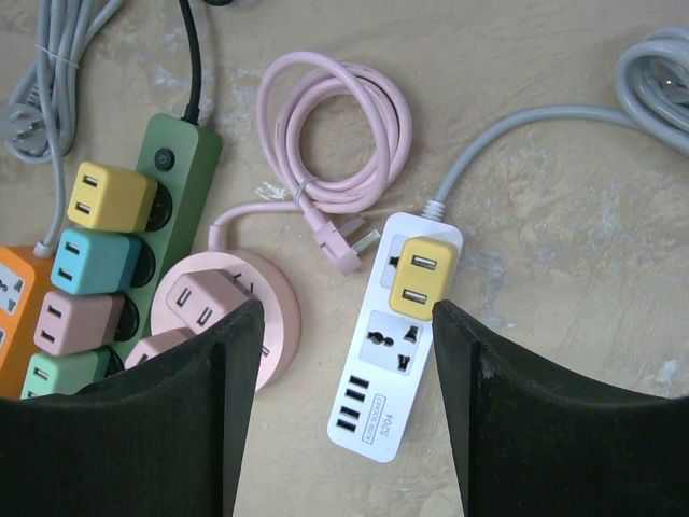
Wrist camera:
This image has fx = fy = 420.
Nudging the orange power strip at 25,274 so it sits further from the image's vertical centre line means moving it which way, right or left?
left

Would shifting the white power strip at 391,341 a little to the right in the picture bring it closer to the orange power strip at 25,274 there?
no

